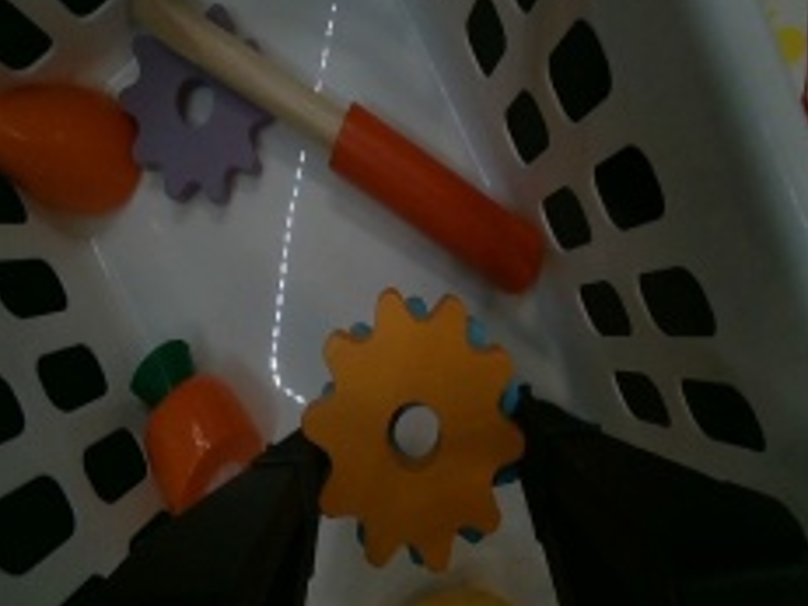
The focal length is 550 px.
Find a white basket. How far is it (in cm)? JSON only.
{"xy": [708, 317], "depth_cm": 14.1}
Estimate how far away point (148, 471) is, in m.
0.198
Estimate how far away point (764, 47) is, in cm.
10.7
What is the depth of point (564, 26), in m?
0.143
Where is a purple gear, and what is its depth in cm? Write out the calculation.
Pixel: (197, 134)
Endpoints: (125, 93), (247, 173)
Size in the image = √((247 - 125)² + (173 - 93)²) = 146 px
True size ≈ 5.1 cm
Distance from the camera = focal length · true size / size in the image = 550 · 5.1 / 146 = 19.2 cm
